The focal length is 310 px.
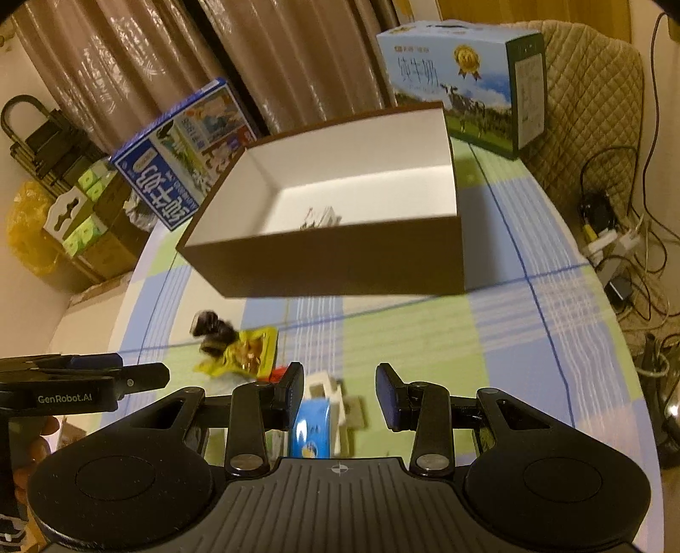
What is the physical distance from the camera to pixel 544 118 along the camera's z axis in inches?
15.78

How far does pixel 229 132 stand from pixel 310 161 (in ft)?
0.689

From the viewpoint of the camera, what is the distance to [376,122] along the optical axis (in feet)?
1.376

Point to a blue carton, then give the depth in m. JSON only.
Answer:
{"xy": [313, 430], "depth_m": 0.267}

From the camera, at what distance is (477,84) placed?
0.363 meters

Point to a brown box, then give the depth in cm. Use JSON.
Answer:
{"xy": [340, 264], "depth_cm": 33.2}

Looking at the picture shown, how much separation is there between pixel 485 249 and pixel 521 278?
0.197 feet

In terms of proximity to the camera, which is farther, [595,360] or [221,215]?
[221,215]

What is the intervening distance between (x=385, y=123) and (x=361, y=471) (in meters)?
0.466

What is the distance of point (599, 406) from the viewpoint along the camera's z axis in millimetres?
212

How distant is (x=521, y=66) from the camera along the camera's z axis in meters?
0.304

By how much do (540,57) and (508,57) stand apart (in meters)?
0.105

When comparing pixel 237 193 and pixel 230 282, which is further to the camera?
pixel 237 193

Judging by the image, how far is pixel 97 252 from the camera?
1.076 meters

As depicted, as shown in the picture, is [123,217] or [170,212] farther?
[123,217]

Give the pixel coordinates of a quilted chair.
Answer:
[591,106]

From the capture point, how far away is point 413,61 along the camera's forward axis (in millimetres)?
428

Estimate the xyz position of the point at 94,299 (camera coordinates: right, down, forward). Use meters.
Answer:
(-1.186, 0.023, 1.204)

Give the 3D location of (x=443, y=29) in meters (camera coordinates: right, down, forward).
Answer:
(0.167, -0.425, 0.357)

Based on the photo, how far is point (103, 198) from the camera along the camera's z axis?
3.292 feet
